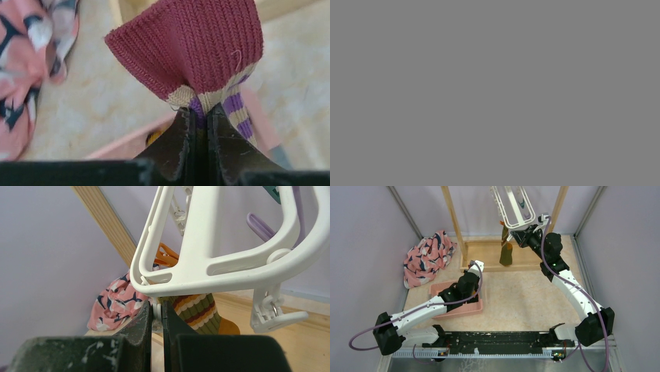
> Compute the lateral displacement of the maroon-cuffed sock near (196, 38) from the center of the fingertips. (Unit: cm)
Left 0.3 centimetres.
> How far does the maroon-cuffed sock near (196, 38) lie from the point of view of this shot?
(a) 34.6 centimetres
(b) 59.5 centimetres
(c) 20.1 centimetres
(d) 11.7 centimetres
(d) 11.7 centimetres
